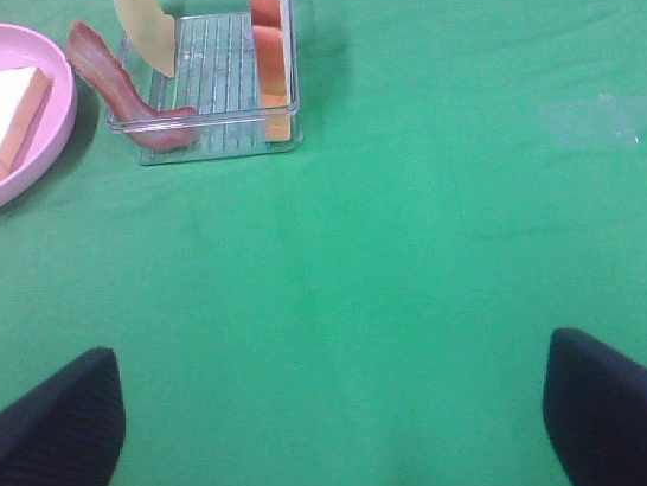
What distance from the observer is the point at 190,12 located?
1.754ft

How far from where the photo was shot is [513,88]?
451mm

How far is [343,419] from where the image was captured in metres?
0.33

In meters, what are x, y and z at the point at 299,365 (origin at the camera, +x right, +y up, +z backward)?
(-0.014, -0.071, -0.346)

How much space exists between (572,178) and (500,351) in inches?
5.48

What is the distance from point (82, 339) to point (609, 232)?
0.34m

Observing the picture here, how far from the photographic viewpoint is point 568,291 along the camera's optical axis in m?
0.36

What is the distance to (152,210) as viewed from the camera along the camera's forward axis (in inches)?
16.30

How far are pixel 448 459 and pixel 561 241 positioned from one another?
156mm

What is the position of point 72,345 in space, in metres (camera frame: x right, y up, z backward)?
(-0.152, -0.062, -0.363)

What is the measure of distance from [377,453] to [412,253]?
0.12 metres

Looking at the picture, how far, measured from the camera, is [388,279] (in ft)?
1.22

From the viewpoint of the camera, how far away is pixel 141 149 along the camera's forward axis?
17.49 inches

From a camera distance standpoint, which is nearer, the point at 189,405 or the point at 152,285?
the point at 189,405

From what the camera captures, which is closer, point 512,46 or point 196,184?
point 196,184

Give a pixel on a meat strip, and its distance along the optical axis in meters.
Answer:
(122,89), 0.405 meters

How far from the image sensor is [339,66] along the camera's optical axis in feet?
1.57

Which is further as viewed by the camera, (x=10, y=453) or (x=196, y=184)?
(x=196, y=184)
